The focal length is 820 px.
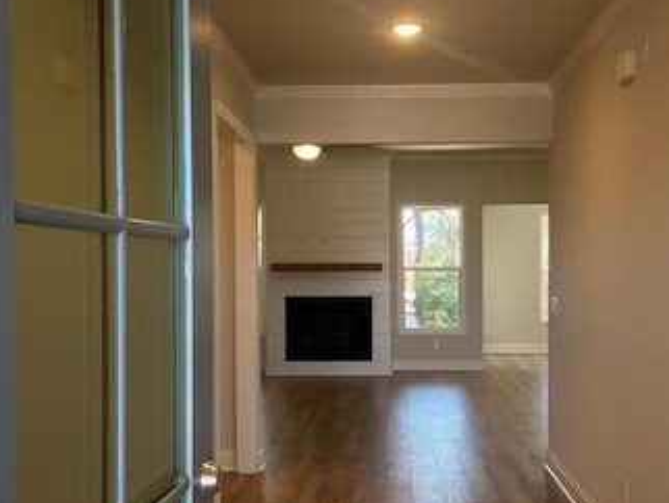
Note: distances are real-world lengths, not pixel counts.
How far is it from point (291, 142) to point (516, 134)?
1444mm

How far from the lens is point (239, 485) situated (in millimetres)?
4853

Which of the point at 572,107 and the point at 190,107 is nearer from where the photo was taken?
the point at 190,107

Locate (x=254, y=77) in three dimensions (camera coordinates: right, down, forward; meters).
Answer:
(-0.48, -1.05, 5.04)

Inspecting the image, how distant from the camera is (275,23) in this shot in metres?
3.93

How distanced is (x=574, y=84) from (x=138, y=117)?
372 cm

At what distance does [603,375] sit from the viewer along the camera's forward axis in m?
3.77

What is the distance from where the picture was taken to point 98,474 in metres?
1.07

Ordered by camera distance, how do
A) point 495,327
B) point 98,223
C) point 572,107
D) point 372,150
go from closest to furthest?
1. point 98,223
2. point 572,107
3. point 372,150
4. point 495,327

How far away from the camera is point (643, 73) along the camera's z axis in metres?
3.20

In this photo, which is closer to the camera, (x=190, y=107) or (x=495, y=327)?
(x=190, y=107)

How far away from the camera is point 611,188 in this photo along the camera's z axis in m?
3.70

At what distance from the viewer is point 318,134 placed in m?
5.30

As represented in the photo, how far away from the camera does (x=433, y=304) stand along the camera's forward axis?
33.0ft

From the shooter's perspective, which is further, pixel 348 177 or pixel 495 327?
pixel 495 327

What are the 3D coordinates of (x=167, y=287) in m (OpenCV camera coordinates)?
(-0.26, 0.06, 1.30)

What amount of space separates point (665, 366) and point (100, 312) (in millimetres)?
2346

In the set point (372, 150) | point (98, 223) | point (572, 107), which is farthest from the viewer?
point (372, 150)

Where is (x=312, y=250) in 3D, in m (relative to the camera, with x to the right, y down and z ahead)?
(-0.25, 0.00, 9.56)

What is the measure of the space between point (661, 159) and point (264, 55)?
2.32 metres

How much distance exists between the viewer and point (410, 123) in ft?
17.4

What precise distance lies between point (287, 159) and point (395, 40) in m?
5.17

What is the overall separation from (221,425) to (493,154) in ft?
19.2
